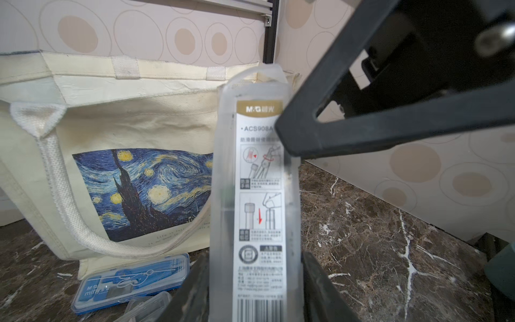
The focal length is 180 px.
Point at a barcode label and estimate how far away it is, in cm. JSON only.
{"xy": [254, 310], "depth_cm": 7.8}
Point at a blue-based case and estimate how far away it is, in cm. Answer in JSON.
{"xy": [108, 289], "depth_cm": 27.0}
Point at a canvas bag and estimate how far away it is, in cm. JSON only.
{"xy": [118, 117], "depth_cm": 18.4}
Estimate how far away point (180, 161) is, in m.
0.266
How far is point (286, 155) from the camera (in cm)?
8.8
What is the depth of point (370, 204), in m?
0.480
